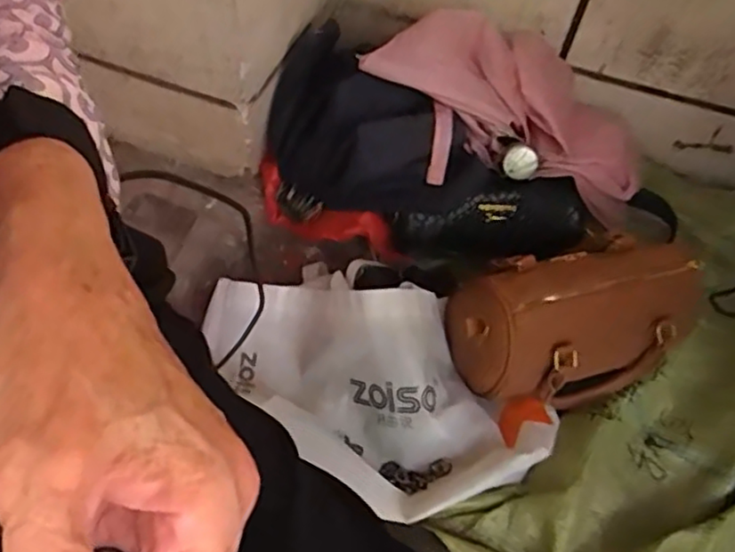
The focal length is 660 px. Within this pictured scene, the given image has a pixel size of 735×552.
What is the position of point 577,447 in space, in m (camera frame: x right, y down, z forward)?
(0.209, 0.171, 0.660)

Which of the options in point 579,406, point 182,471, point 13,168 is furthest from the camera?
point 579,406

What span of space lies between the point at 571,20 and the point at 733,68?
197mm

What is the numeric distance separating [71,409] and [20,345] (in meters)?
0.022

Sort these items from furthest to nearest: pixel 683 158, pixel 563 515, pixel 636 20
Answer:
pixel 683 158, pixel 636 20, pixel 563 515

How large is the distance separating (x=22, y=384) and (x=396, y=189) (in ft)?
1.902

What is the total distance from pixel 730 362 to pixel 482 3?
0.507 metres

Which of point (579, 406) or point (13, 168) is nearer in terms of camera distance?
point (13, 168)

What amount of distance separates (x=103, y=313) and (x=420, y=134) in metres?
0.560

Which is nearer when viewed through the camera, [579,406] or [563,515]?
[563,515]

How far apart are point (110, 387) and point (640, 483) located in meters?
0.642

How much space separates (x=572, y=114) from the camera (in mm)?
831

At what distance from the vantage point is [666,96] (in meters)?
0.820

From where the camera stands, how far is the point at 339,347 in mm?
692

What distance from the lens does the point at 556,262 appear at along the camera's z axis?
66.8cm

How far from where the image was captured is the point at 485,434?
0.657m

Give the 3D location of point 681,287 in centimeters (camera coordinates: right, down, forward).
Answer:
(31.2, 1.1, 65.7)

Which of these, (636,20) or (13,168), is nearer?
(13,168)

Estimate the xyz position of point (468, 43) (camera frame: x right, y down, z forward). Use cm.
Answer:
(11.2, -25.8, 73.3)

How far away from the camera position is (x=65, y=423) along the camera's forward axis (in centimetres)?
16.0

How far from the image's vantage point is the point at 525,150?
69.7 cm

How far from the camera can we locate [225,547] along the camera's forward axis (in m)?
0.179

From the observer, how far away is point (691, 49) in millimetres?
771
